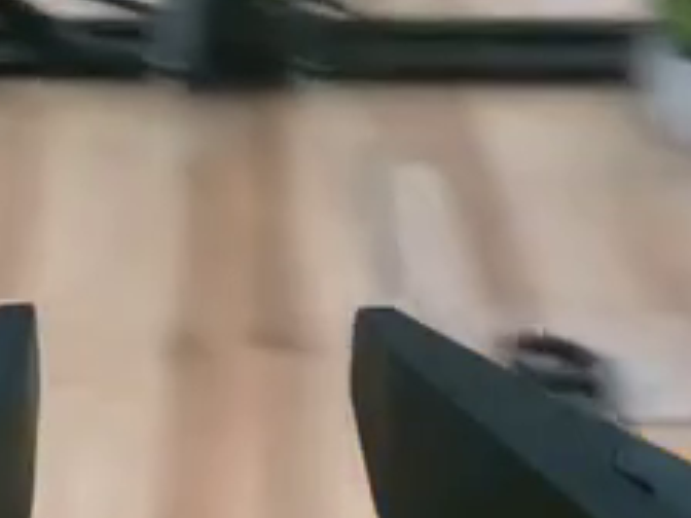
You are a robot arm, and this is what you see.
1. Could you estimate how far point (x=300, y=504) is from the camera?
about 48.9 centimeters
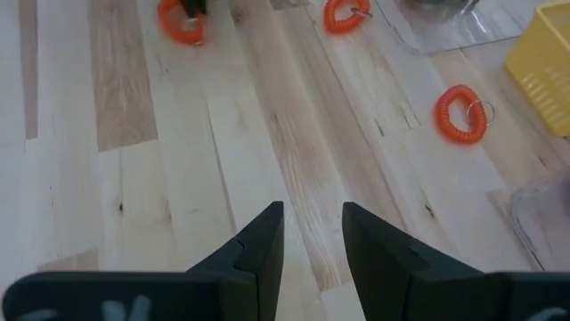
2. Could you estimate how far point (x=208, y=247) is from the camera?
about 20.4 centimeters
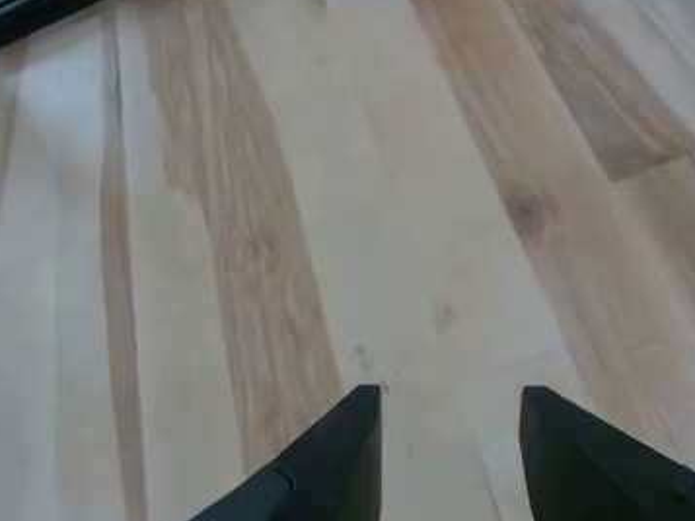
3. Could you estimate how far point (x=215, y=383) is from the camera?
about 27.3 centimeters
